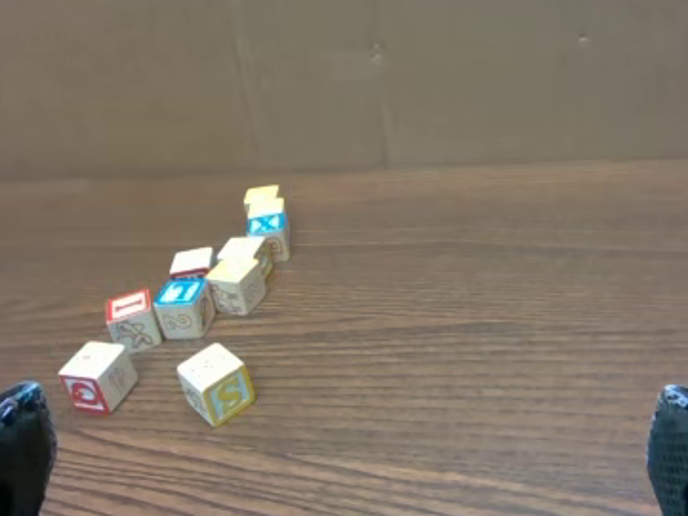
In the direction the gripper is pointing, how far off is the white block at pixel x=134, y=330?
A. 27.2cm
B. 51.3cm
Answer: A
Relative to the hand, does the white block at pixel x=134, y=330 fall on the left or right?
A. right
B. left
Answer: B
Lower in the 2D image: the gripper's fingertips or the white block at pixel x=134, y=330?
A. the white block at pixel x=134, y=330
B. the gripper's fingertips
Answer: B
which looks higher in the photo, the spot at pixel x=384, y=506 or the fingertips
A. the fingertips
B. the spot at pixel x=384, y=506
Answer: A
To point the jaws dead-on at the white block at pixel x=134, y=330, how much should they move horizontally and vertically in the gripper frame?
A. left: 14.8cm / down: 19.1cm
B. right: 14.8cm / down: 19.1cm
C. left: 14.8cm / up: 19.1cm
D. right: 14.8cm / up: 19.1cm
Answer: A
